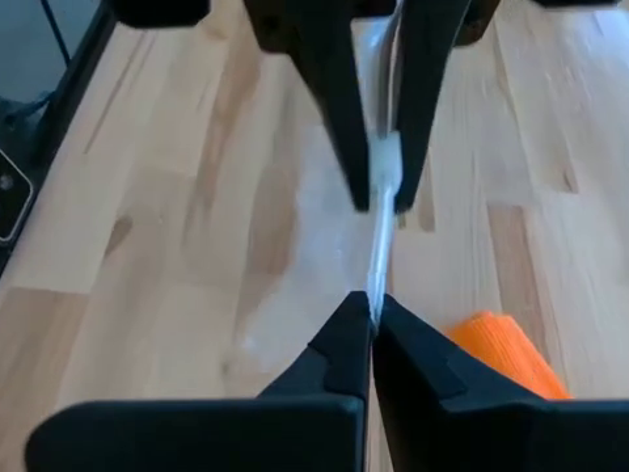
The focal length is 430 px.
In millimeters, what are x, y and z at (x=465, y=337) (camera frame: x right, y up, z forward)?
(86, -57, 236)

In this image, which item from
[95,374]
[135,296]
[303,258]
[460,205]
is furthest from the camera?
[460,205]

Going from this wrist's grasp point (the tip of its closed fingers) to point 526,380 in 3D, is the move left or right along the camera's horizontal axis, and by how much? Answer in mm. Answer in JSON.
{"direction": "right", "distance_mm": 97}

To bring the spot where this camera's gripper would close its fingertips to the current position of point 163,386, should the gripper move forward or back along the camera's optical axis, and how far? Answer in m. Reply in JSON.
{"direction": "forward", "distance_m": 0.128}

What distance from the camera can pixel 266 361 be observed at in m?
0.250

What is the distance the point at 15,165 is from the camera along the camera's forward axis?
25.7 centimetres

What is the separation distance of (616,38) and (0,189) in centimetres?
59.2

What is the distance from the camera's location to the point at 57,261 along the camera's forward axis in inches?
10.37

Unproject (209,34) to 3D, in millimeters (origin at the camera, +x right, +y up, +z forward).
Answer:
(-92, 177, 377)

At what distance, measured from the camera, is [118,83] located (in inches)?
13.31

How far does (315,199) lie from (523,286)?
0.530ft

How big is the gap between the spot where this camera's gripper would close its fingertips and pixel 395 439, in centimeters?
3.5

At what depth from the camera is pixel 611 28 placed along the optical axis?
0.467 meters

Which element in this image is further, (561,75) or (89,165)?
(561,75)

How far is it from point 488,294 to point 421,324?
0.750 feet

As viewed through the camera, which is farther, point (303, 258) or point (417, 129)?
point (303, 258)

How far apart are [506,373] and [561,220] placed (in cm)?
16.6

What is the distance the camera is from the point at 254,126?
0.335 m

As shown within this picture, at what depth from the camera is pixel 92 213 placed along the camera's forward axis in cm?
28.2

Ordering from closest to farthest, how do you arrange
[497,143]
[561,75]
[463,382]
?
[463,382] → [497,143] → [561,75]

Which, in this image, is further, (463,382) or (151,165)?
(151,165)

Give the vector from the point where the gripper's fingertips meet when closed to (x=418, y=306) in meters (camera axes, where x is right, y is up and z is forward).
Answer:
(0.055, -0.027, 0.170)

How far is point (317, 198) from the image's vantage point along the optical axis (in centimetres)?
31.0

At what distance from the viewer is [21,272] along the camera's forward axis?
0.845 ft

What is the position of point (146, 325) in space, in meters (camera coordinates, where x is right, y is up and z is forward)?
(-0.098, -0.053, 0.251)

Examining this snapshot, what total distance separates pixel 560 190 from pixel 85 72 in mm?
394

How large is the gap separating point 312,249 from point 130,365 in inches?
5.10
